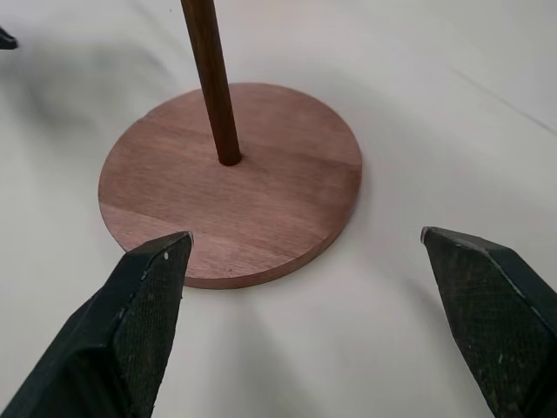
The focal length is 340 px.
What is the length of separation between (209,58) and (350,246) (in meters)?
0.108

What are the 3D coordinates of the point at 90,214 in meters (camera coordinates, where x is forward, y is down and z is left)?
(0.188, 0.003, 0.104)

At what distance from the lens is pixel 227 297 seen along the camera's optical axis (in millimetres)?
156

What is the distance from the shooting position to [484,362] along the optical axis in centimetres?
7.2

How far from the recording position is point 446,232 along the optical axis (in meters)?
0.094

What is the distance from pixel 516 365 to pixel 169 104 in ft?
0.730

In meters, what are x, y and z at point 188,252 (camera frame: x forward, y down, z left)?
(0.099, 0.013, 0.026)

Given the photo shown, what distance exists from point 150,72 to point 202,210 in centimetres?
16.1

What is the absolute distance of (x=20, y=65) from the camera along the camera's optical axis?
28.5cm

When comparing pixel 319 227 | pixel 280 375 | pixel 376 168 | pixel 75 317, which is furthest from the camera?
pixel 376 168

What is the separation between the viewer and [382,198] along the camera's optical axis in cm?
18.8

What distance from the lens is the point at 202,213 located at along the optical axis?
0.172 m

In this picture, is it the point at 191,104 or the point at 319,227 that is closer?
the point at 319,227

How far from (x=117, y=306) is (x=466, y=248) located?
77 millimetres

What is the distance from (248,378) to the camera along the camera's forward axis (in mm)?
134

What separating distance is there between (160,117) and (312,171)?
0.349 ft

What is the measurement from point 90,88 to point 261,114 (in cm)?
14.8

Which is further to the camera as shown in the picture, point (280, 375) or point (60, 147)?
point (60, 147)

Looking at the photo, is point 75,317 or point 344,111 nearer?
point 75,317

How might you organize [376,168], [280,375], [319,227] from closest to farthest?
[280,375] → [319,227] → [376,168]

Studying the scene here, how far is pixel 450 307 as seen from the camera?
0.282 ft

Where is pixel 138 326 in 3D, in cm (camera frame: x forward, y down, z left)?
(6.4, 2.2, 2.6)

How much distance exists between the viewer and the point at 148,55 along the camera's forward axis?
286mm
